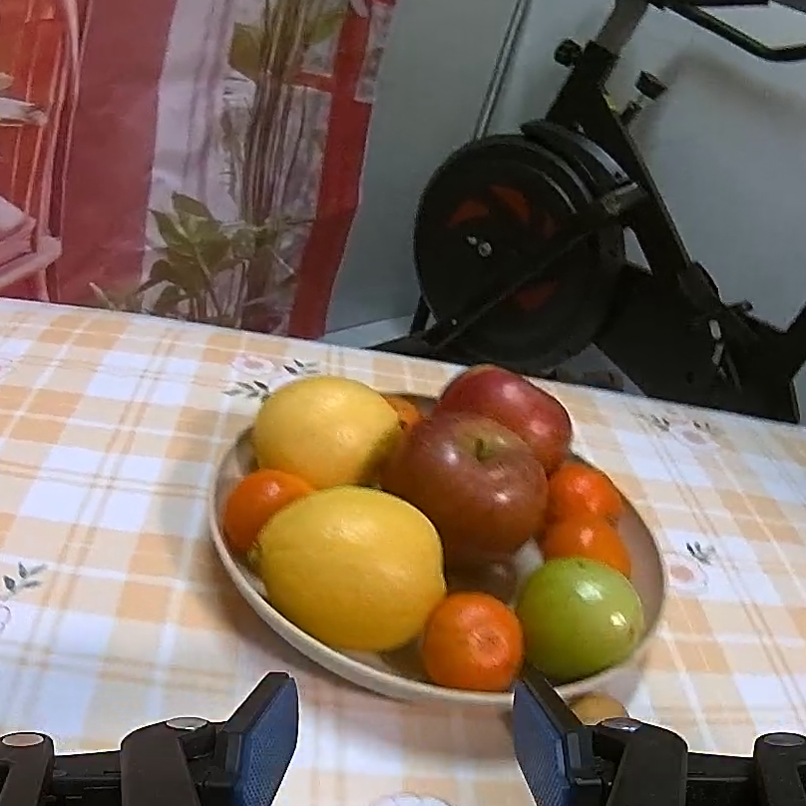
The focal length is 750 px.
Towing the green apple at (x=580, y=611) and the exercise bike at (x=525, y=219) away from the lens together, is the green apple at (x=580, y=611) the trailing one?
yes
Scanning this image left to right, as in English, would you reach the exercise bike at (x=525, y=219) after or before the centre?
after
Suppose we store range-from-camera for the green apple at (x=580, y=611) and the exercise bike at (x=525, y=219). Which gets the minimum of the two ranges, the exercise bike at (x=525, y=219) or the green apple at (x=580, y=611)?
the green apple
